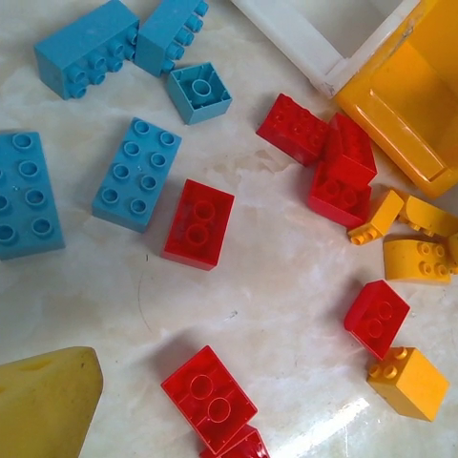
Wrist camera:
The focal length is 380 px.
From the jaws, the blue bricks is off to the left as seen in the photo.
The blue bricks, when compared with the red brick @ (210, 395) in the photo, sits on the left.
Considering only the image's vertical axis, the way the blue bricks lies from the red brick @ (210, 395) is up.
